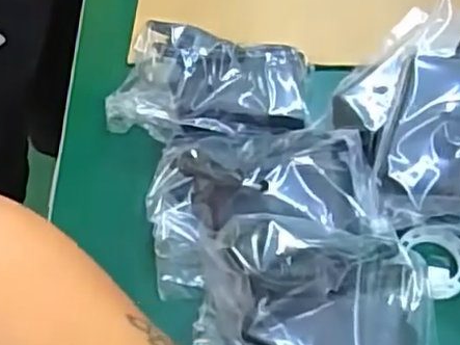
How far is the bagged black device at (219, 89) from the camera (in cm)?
39.8
